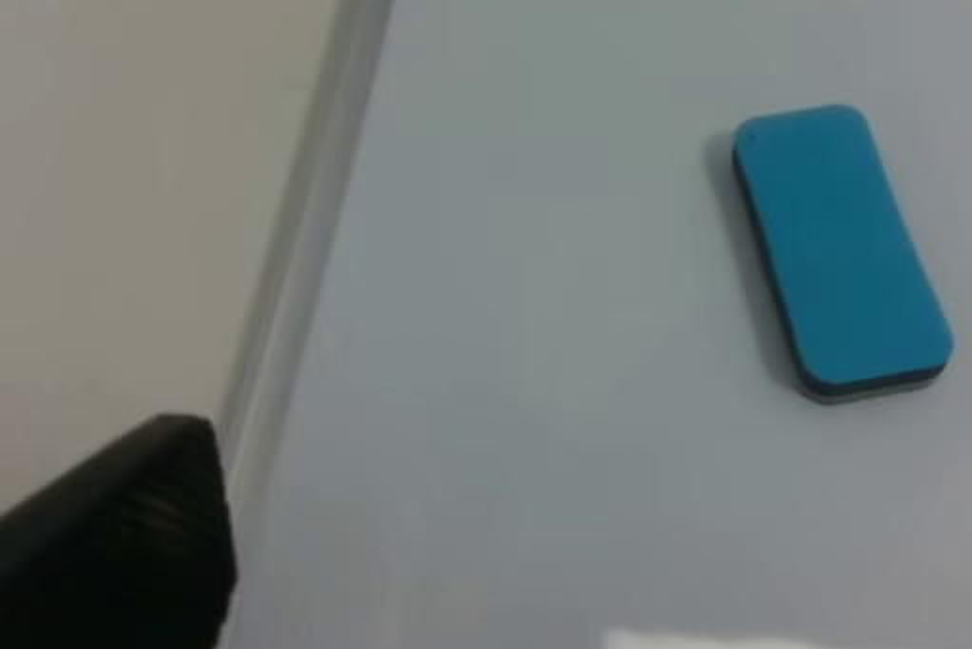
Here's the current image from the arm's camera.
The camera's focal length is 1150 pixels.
Which way along the image's horizontal axis does the whiteboard near [571, 58] need to go to meet the eraser near [841, 250]? Reply with left or right. Answer in JSON.
Answer:
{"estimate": "right"}
Ignoring left and right, is the eraser near [841, 250] up or down from the whiteboard near [571, 58] in the picture? Answer in JSON.
Answer:
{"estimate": "down"}
Is the eraser near [841, 250] narrow enough to fit between gripper fingers opened all the way to 10 cm? Answer in JSON.
Answer:
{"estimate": true}
